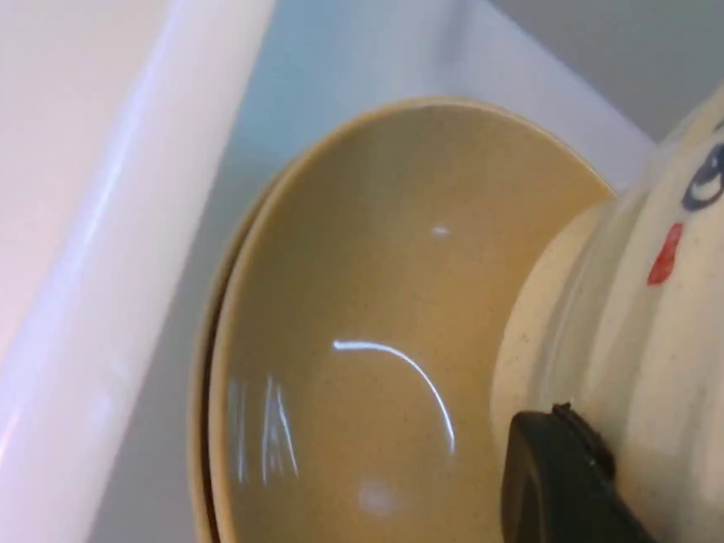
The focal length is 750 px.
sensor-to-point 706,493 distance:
8.8 centimeters
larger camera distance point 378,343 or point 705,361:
Point 378,343
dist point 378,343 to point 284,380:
4.9 centimeters
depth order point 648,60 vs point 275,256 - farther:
Point 648,60
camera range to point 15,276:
27.4 centimeters
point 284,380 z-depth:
26.6 centimeters
